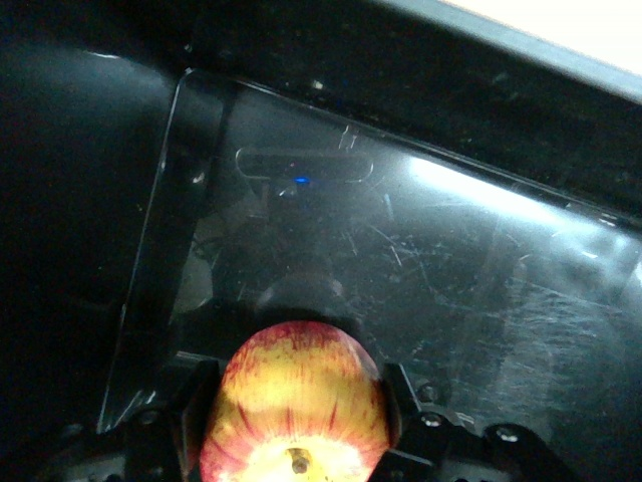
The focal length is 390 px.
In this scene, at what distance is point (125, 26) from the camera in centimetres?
11.6

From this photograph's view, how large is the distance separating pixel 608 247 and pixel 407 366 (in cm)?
10.6

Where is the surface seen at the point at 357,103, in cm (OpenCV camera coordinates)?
(1.2, -5.2, 14.3)

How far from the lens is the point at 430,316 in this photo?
0.594ft

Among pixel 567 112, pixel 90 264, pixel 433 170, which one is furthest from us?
pixel 433 170

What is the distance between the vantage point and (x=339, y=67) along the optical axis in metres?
0.108

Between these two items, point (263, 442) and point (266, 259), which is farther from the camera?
point (266, 259)

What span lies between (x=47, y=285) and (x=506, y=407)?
0.668 feet

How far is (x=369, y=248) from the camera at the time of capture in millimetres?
174

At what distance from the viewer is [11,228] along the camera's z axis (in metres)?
0.103

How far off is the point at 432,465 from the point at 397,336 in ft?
0.320

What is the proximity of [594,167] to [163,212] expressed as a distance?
16.3 cm

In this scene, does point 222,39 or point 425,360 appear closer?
point 222,39

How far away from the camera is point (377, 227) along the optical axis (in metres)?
0.172

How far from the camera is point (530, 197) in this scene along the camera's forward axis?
0.170 metres

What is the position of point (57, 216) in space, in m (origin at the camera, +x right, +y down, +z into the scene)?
(-0.082, -0.009, 0.119)

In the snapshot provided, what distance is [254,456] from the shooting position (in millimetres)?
121
